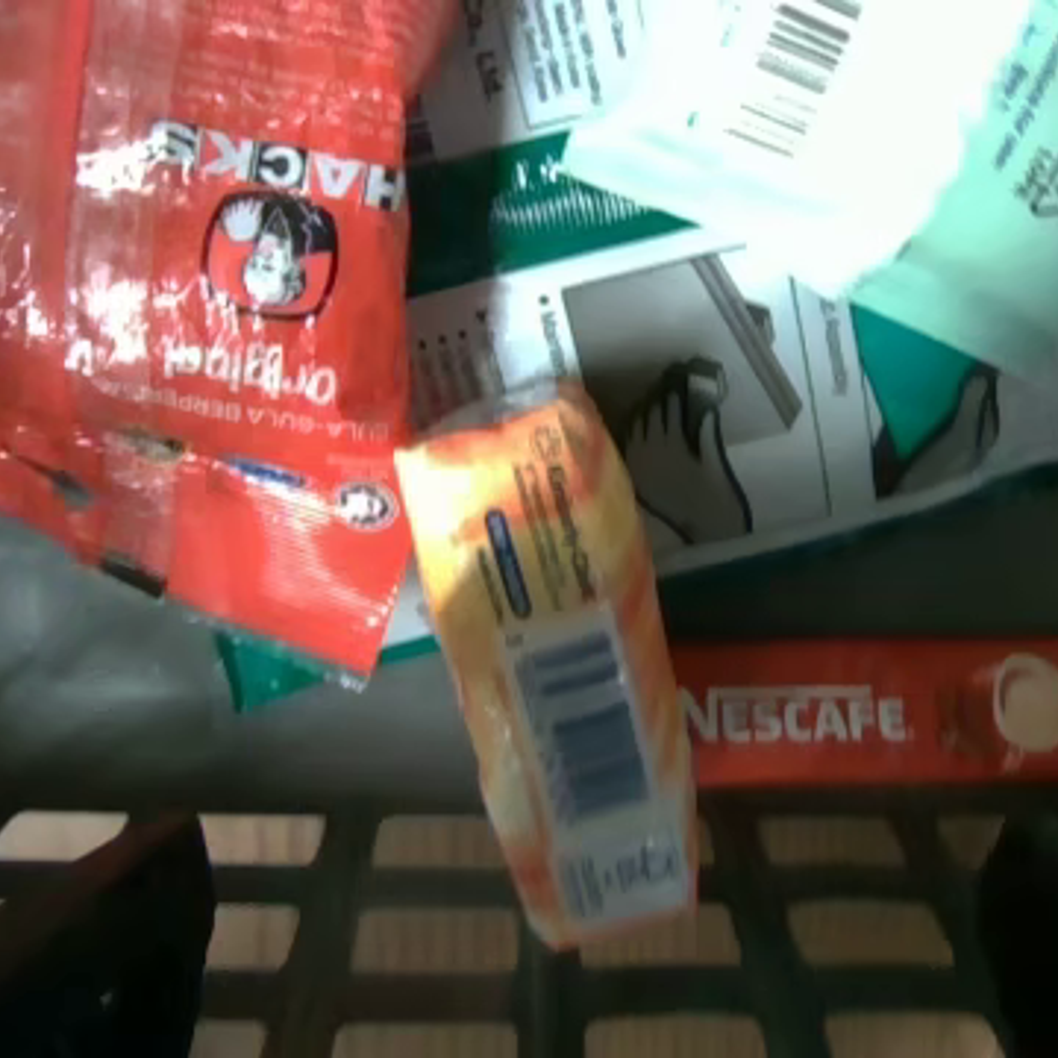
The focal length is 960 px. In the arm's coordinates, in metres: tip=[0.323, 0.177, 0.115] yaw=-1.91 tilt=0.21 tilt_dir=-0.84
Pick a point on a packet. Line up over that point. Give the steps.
Packet: at (518, 498)
Where the gripper would land: (562, 755)
Error right in the image ≈ -0.005 m
Error up in the image ≈ 0.032 m
Image right, in the arm's axes = (cos(yaw), sin(yaw)) = (cos(-1.91), sin(-1.91)) = (-0.333, -0.943)
Image up, in the arm's axes = (-sin(yaw), cos(yaw)) = (0.943, -0.333)
Move = error right × image right + error up × image up = -0.005 × (-0.333, -0.943) + 0.032 × (0.943, -0.333) = (0.032, -0.006) m
New position = tip + move = (0.323, 0.177) + (0.032, -0.006) = (0.355, 0.171) m
Distance to move = √(0.032² + (-0.006)²) = 0.033 m
Lined up before moving (within 0.02 m)? 0.033 ≥ 0.02, so no
